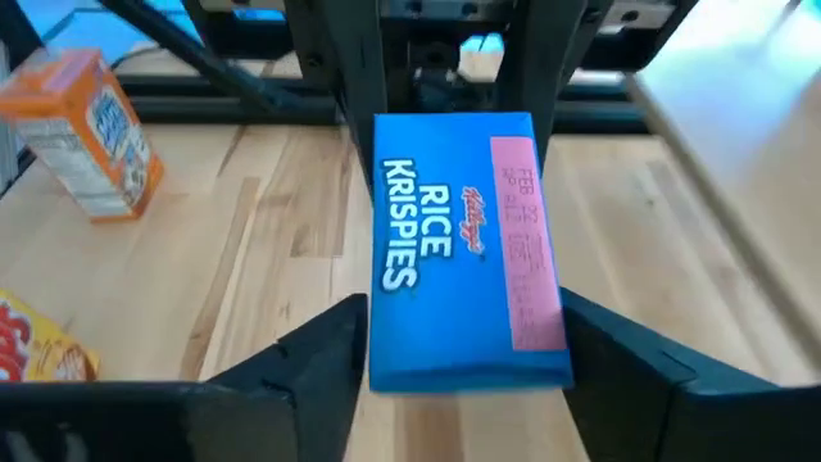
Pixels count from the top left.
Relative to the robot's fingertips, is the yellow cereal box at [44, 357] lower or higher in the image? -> Lower
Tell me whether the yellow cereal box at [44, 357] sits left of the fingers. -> Yes
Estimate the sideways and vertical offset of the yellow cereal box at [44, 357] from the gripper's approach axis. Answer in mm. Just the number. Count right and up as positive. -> [-221, -93]
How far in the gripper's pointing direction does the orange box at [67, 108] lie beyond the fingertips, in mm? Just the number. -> 200
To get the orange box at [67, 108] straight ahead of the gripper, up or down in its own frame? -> up
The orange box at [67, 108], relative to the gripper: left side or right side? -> left
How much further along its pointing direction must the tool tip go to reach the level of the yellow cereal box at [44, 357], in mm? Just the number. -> 95
